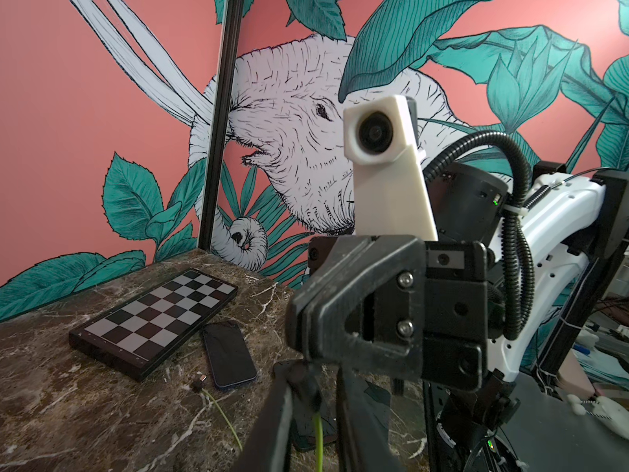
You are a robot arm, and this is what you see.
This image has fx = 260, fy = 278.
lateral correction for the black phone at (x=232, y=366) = left
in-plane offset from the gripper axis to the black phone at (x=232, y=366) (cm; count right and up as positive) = -14.3, -32.5
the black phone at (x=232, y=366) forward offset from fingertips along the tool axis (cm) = 25.1
